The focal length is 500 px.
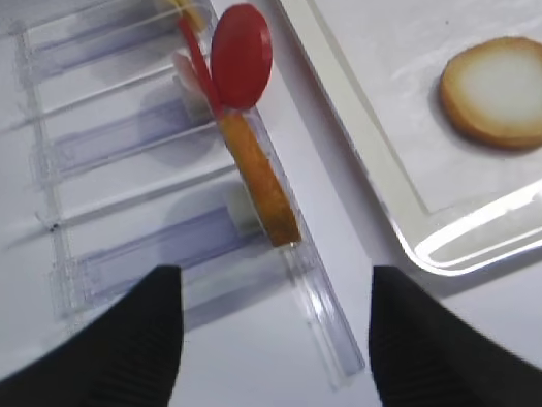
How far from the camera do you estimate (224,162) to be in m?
0.402

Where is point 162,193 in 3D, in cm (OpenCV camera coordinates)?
(-8.5, -0.8, 39.7)

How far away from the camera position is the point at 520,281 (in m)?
0.341

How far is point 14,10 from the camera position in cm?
49.2

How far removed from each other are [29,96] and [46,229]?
133mm

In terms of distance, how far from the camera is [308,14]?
447 millimetres

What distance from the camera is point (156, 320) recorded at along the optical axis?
0.322 ft

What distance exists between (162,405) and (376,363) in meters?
0.046

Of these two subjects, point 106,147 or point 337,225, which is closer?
point 337,225

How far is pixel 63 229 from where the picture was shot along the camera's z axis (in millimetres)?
394

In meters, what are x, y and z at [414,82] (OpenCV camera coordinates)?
(0.117, -0.099, 0.408)

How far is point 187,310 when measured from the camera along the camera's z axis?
35.9 centimetres

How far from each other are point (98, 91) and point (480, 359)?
42.7 centimetres

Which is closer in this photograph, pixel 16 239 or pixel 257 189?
pixel 257 189

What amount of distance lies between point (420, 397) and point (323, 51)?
38.0 cm

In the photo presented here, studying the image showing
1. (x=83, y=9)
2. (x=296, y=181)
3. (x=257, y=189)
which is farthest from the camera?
(x=83, y=9)

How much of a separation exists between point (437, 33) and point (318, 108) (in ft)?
0.399

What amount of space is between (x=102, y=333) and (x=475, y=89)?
0.363 meters

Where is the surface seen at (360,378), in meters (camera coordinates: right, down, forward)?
(0.057, 0.112, 0.329)

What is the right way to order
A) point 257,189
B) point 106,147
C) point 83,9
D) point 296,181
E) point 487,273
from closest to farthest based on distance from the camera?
point 257,189 < point 487,273 < point 296,181 < point 106,147 < point 83,9

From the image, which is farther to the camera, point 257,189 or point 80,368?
point 257,189

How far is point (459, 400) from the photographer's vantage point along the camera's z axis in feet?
0.227

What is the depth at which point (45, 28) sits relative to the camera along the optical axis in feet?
1.569
